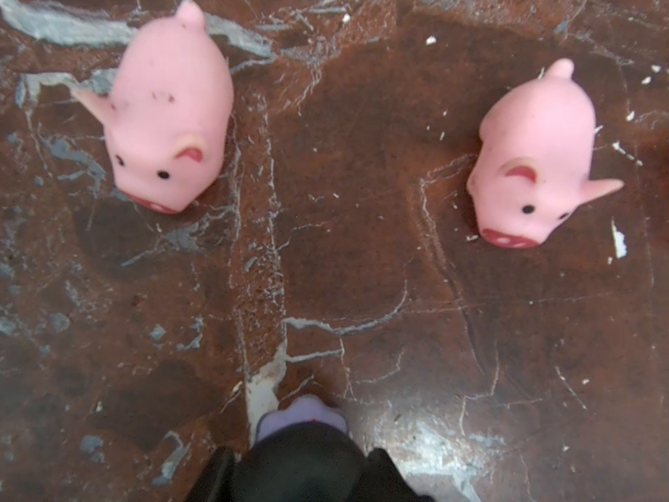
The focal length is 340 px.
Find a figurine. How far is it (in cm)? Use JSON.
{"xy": [529, 184], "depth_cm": 9.4}
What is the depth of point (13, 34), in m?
0.106
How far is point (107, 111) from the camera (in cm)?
8.2
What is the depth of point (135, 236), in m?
0.108
